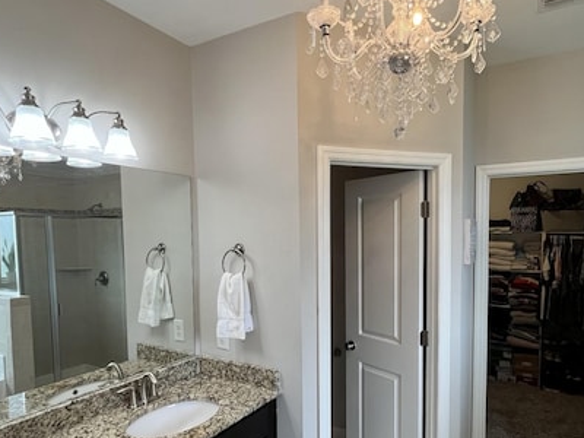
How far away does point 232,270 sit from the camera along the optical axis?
2.08 metres

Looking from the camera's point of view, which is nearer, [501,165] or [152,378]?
[152,378]

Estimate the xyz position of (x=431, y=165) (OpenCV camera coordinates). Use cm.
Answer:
(75, -28, 205)

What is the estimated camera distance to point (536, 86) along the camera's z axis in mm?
2295

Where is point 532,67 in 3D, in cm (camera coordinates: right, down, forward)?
(147, -91, 232)

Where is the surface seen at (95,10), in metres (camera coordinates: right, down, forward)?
(-0.86, -0.91, 1.92)

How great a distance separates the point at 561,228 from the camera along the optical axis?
3889 mm

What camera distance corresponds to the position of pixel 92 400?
1698 mm

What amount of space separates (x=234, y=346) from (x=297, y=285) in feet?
1.76

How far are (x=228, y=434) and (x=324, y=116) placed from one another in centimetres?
153

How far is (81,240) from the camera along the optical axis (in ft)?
6.03

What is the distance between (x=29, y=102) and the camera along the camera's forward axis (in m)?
1.61

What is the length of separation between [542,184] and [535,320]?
4.85ft

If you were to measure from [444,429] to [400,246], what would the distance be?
1067mm

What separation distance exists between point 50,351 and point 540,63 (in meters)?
2.98

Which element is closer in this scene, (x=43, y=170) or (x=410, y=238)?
(x=43, y=170)

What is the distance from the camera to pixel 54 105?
5.76 feet

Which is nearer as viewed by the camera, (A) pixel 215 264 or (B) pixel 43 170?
(B) pixel 43 170

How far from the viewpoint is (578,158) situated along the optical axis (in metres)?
2.13

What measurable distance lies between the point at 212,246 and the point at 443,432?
5.42 feet

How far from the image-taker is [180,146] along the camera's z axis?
87.6 inches
